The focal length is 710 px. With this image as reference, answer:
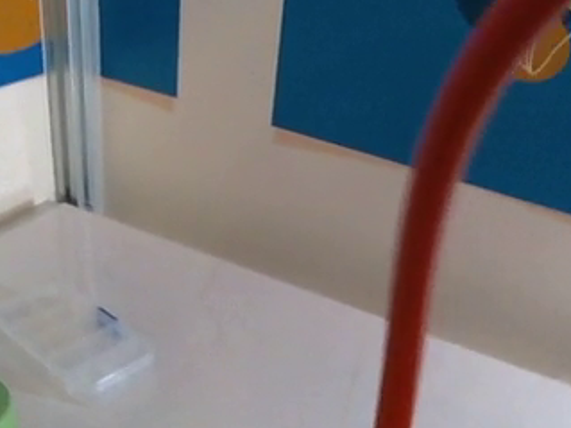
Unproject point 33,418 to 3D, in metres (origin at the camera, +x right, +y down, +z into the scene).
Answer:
(-0.175, 0.143, 0.507)

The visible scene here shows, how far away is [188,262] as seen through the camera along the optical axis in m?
0.701

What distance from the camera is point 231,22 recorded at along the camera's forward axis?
0.682m

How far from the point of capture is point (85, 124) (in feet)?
2.598

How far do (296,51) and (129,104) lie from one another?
0.703 ft

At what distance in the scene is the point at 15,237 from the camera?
71.4 cm

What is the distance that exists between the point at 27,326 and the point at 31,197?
0.847ft

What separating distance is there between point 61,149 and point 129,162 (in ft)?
0.245

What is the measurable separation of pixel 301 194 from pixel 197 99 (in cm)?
14.4

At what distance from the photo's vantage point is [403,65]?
61.6 centimetres

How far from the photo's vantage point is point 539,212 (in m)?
0.605

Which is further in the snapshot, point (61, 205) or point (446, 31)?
point (61, 205)

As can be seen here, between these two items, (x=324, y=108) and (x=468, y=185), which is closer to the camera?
(x=468, y=185)

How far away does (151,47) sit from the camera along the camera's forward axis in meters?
0.737

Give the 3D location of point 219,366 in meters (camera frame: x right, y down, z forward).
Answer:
(-0.052, 0.122, 0.571)

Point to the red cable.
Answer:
[400,337]

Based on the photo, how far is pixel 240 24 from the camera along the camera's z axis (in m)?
0.678

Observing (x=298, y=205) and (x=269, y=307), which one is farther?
(x=298, y=205)
